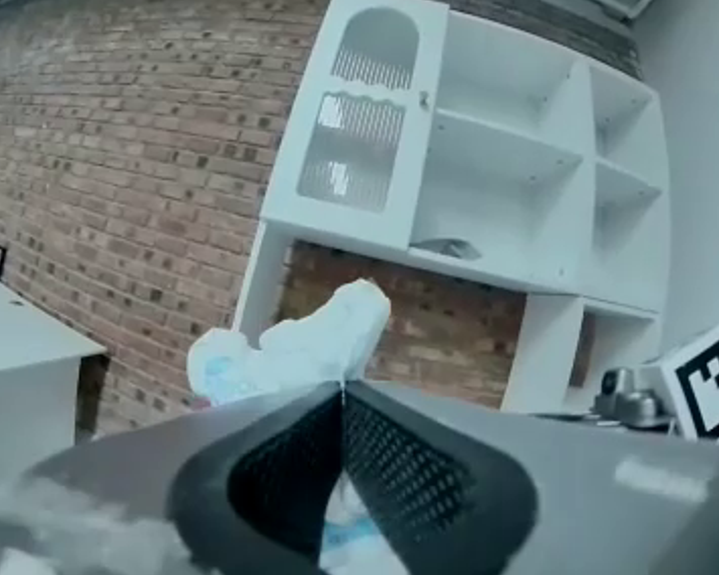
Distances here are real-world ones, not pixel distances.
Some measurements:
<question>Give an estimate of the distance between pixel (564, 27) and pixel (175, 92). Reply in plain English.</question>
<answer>It's about 149.2 centimeters.</answer>
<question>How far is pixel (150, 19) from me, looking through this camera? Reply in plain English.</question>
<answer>The depth is 74.8 centimeters.</answer>
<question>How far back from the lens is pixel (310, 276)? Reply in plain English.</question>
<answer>Somewhere near 80.0 centimeters.</answer>
